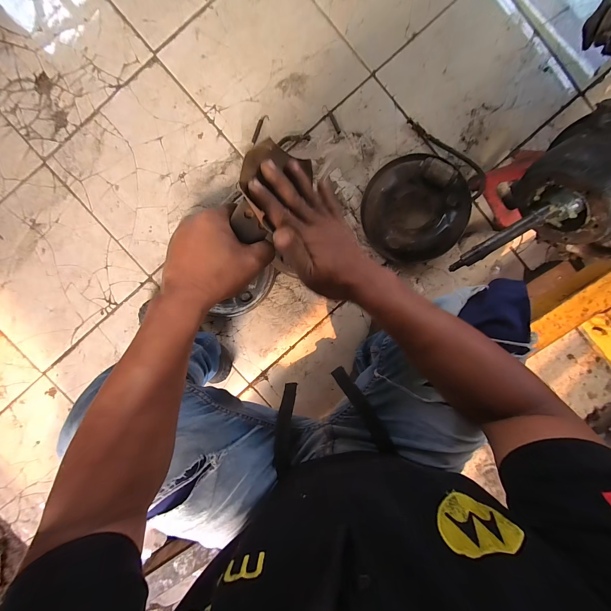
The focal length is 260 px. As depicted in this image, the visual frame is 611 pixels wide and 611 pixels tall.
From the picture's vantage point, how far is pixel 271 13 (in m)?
0.665

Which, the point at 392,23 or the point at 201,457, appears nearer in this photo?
the point at 201,457

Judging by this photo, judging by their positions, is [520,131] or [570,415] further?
[520,131]

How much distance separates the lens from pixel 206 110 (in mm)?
685

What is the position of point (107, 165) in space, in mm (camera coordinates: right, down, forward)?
(-526, -372, 701)

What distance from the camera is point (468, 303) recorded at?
0.325 meters

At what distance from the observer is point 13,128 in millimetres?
685

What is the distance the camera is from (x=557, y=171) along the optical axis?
1.291ft

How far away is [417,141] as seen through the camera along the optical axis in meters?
0.707

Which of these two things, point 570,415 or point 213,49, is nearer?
point 570,415

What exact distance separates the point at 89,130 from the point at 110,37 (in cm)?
23.3

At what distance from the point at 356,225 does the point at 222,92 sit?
488 millimetres

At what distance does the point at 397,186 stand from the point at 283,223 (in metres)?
0.543

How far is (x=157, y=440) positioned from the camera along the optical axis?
0.780ft

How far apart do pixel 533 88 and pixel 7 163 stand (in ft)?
4.611

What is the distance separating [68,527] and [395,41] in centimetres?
105.9

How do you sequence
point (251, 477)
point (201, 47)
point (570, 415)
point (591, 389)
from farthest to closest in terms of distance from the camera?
point (591, 389) > point (201, 47) > point (251, 477) > point (570, 415)

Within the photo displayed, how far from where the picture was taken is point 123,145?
69.5cm

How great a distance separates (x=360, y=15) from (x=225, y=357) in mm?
949

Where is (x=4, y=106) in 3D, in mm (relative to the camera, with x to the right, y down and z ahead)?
(-773, -512, 677)

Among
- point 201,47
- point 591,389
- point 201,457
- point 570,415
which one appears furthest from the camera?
point 591,389

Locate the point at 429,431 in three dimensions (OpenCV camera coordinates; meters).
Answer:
(0.168, 0.171, 0.358)

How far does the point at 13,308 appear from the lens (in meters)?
0.725
